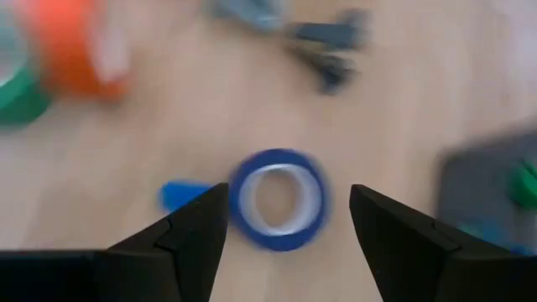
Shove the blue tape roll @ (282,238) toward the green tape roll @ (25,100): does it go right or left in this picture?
left
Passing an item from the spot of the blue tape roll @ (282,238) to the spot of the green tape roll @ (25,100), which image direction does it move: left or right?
left
